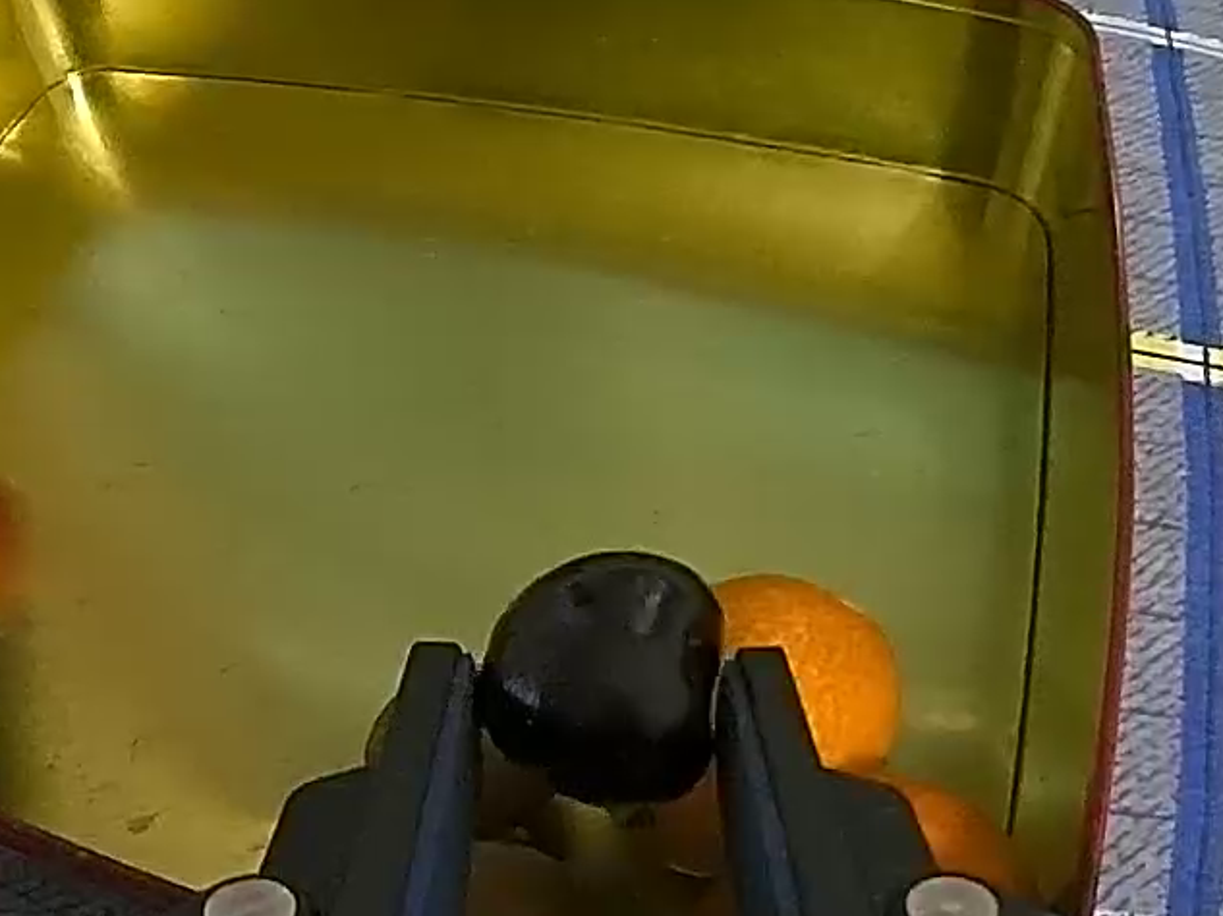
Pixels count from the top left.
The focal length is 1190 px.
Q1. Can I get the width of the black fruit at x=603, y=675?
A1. 2.3 centimeters.

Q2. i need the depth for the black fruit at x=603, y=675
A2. 10.9 centimeters.

